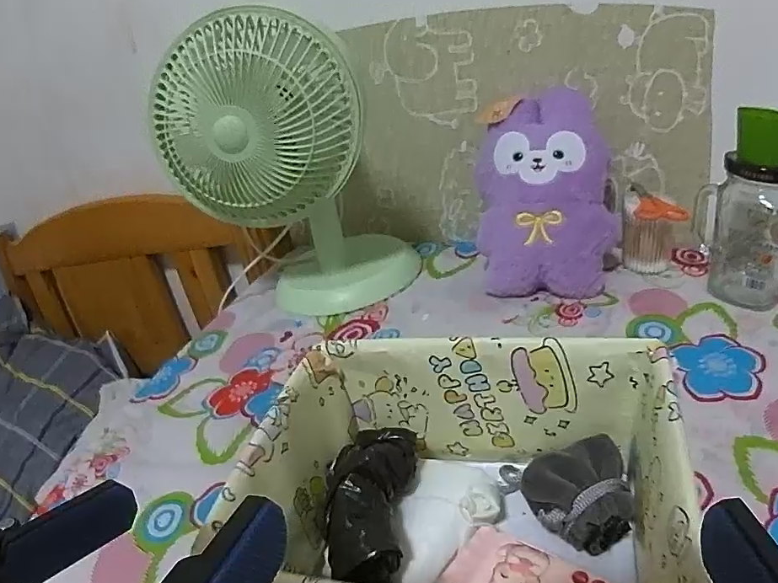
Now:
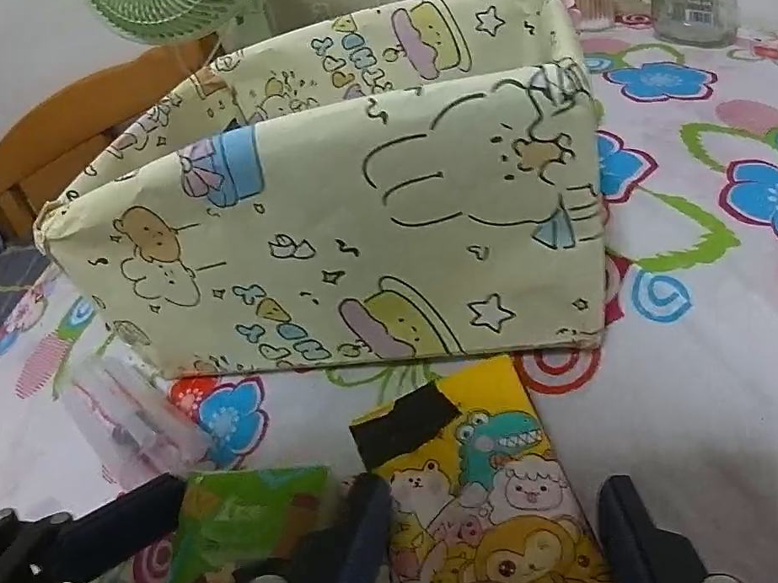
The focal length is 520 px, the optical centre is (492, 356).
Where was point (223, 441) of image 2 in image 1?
out of view
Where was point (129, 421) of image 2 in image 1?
out of view
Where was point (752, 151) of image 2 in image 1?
out of view
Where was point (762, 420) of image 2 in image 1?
out of view
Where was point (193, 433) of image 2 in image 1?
out of view
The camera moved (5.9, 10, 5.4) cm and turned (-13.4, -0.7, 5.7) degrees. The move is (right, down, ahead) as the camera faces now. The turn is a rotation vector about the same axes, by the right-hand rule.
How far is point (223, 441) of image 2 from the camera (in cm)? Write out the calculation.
Match in image 1: out of view, so can't triangulate
Depth: about 17.8 cm
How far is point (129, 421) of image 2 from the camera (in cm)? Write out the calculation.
Match in image 1: out of view, so can't triangulate
Depth: about 15.9 cm
